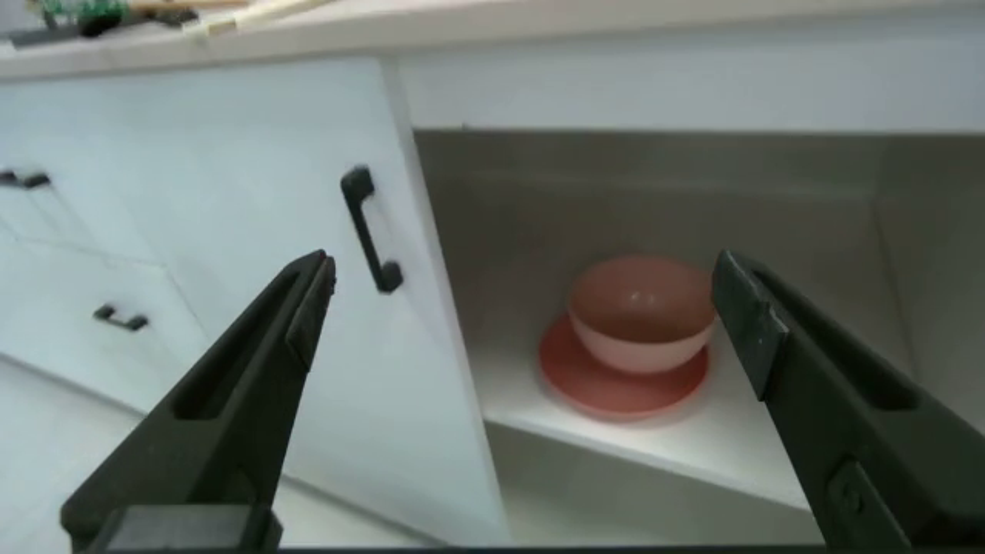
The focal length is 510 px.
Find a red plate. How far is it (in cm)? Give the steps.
Pixel: (621, 397)
Opposite edges: (540, 357), (690, 392)
Size in the image = √((690 − 540)² + (392 − 357)²) = 154 px
Actual size ≈ 14.8 cm
Depth = focal length × actual size ÷ size in the image = 510 × 14.8 ÷ 154 = 49.0 cm
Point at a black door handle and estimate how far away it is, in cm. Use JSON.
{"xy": [357, 182], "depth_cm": 34.5}
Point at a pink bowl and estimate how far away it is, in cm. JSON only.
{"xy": [641, 310], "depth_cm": 55.6}
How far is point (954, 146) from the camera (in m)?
0.452
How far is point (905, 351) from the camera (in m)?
0.487
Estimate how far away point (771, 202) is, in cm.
71.2
